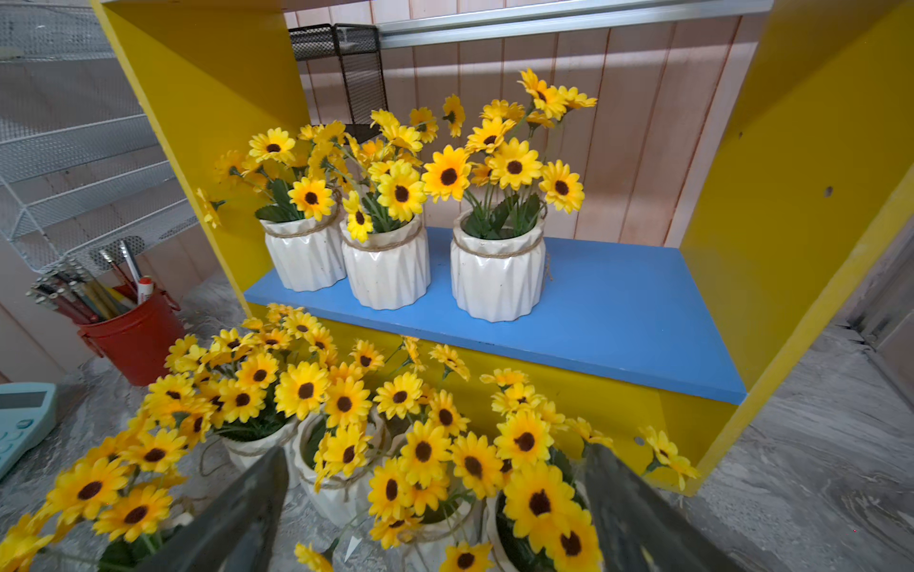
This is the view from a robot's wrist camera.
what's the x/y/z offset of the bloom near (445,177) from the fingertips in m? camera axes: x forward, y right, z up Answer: (0.128, 0.004, 0.119)
